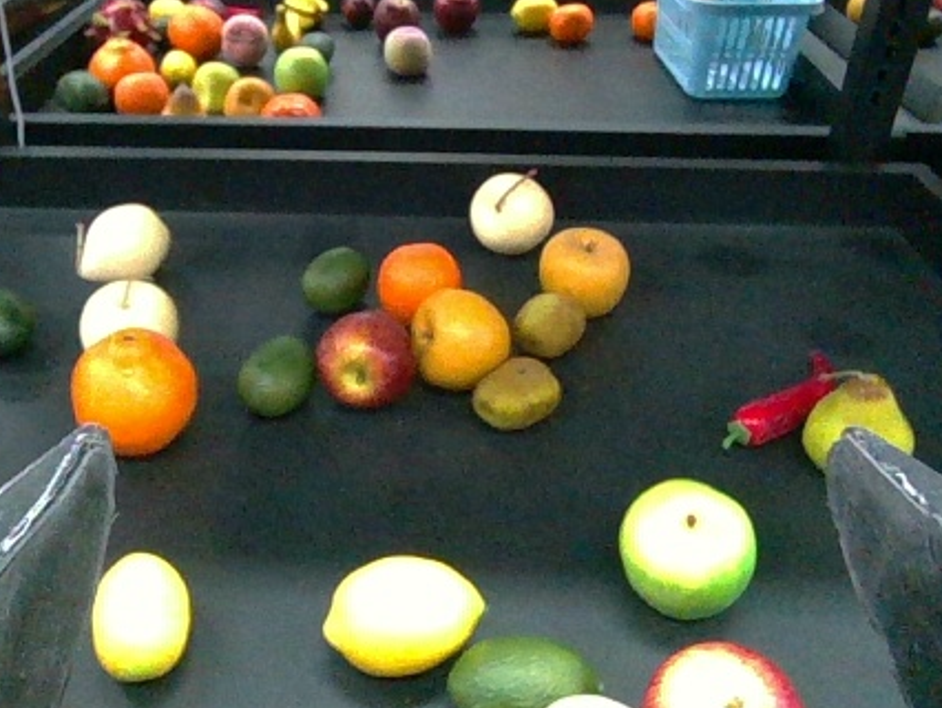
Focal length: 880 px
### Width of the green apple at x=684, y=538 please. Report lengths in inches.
~3.2 inches.

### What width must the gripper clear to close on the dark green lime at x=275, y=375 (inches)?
~2.3 inches.

